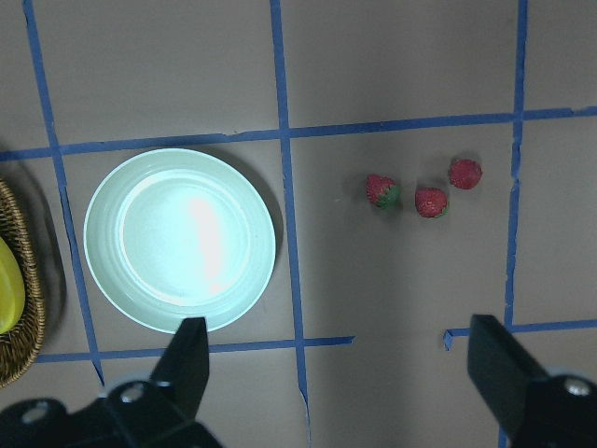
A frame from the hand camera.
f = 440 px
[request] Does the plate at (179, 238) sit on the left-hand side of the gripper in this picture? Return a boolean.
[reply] true
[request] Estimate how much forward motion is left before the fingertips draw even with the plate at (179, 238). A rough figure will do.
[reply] Looks like 306 millimetres.
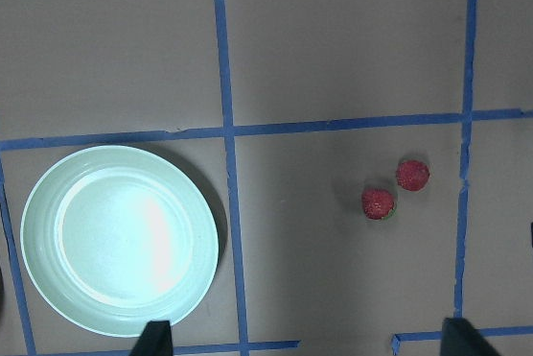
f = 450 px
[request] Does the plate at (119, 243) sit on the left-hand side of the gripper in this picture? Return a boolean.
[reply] true
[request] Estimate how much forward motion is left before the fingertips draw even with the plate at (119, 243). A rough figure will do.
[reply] Looks like 305 millimetres.
